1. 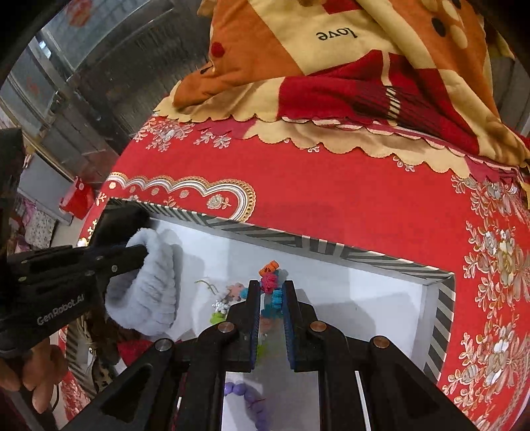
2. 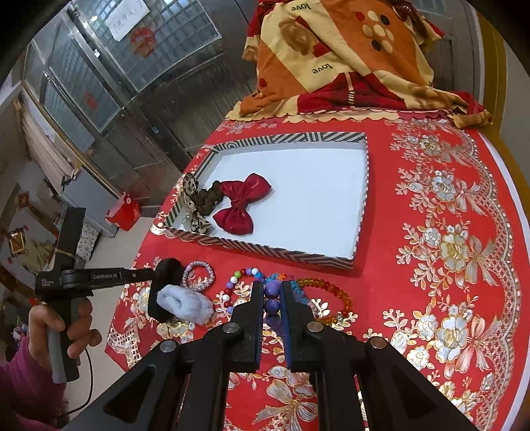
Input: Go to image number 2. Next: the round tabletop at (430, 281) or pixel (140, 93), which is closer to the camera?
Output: The round tabletop at (430, 281).
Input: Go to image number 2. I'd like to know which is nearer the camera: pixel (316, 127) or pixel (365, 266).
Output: Pixel (365, 266).
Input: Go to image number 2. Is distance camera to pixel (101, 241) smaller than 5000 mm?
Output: Yes.
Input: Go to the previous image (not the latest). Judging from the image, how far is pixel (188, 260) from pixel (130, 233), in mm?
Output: 67 mm.
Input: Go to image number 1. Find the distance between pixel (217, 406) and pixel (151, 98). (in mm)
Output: 858 mm.
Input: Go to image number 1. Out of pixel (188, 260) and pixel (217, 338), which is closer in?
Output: Pixel (217, 338).
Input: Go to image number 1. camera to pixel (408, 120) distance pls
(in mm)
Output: 167 mm.
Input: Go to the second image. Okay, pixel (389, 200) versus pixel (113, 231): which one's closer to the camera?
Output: Pixel (389, 200).
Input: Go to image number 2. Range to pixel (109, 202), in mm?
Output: 2161 mm.
